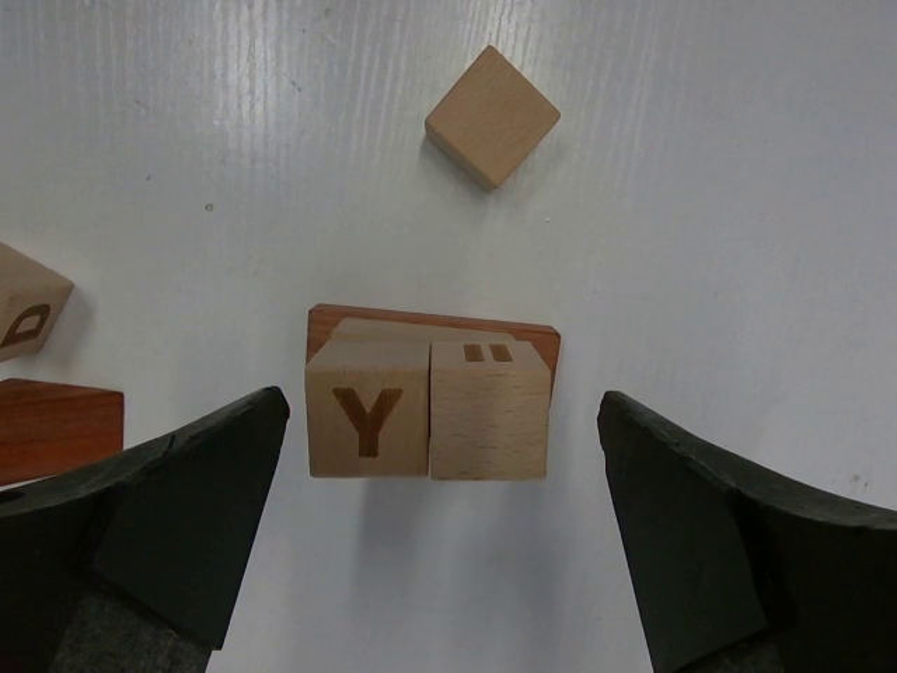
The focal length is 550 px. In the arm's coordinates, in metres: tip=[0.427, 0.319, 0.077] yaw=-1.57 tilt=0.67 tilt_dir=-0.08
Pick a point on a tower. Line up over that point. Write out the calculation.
Tower: pixel (430, 400)
Going straight down, the gripper lands at: (440, 401)
Error right in the picture ~ -0.002 m
Error up in the picture ~ 0.005 m
Picture right, in the arm's axes = (cos(yaw), sin(yaw)) = (cos(-1.57), sin(-1.57)) = (0.001, -1.000)
Picture up, in the arm's axes = (-sin(yaw), cos(yaw)) = (1.000, 0.001)
Move = error right * picture right + error up * picture up = -0.002 * (0.001, -1.000) + 0.005 * (1.000, 0.001) = (0.005, 0.002) m
Goal = tip + move = (0.427, 0.319) + (0.005, 0.002) = (0.432, 0.321) m
Length of the move = sqrt(0.005**2 + 0.002**2) = 0.005 m
Lined up already (within 0.02 m)? 0.005 < 0.02, so yes
